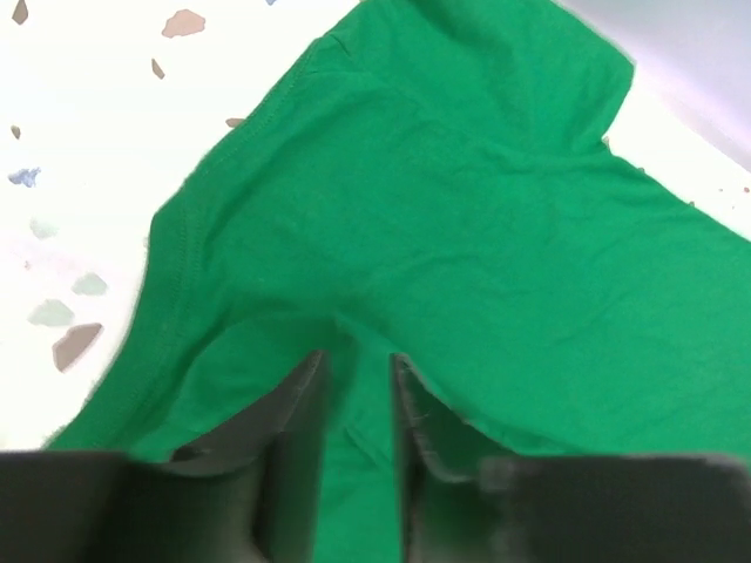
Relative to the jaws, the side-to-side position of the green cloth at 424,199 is 34 mm right.
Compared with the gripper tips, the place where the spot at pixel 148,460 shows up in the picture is lower.
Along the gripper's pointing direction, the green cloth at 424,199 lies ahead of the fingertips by 142 mm.
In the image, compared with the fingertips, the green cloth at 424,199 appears higher.
